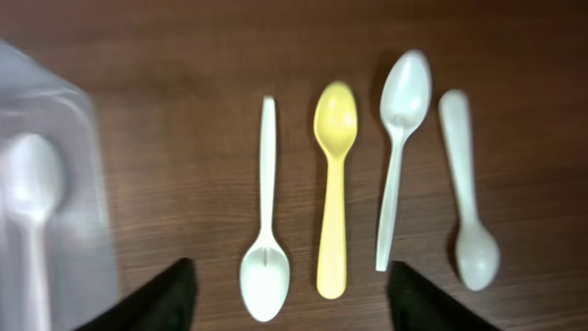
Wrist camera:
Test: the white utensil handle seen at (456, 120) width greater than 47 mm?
No.
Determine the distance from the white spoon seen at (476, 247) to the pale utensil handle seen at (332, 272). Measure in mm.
About 114 mm.
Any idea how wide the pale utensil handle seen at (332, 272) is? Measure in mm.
About 17 mm.
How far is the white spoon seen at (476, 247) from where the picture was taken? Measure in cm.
About 22.8 cm.
